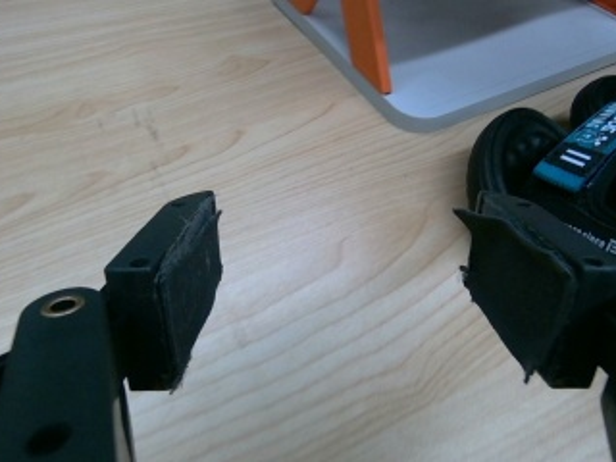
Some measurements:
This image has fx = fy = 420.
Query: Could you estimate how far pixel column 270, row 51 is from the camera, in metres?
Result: It's about 0.305 m away.
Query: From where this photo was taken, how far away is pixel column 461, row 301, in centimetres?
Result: Roughly 19.2 cm.
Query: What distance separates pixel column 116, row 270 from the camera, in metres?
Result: I'd say 0.074 m.
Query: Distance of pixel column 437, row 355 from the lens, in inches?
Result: The depth is 7.0 in.
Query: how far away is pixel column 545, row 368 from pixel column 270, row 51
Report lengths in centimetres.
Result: Straight line: 28.6 cm.
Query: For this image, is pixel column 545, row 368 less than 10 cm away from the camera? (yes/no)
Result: Yes
